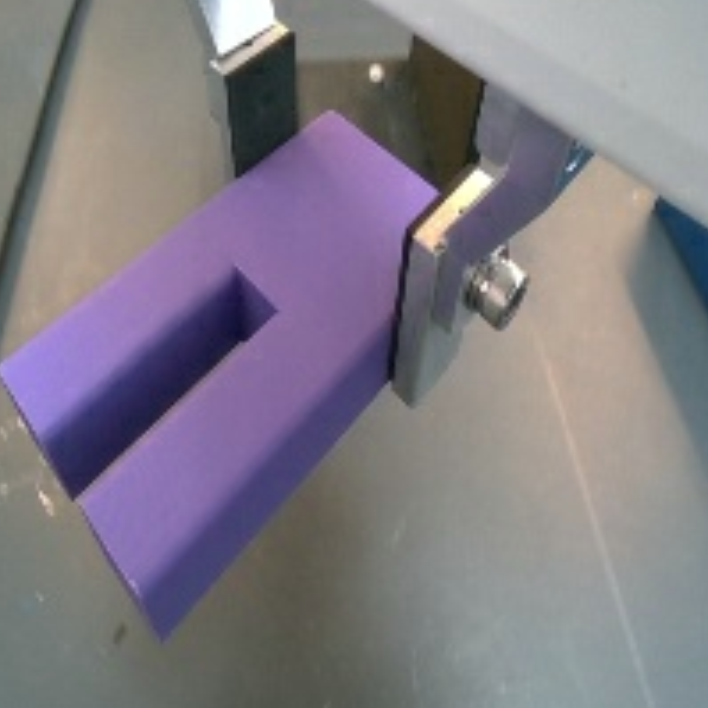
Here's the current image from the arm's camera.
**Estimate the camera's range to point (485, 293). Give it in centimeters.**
11.9

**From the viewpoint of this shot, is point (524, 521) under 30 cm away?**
Yes

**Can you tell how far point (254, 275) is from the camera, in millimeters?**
134

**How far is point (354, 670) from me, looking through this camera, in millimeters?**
181

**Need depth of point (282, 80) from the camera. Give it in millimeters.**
152

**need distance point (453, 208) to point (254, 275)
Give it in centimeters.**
4.9

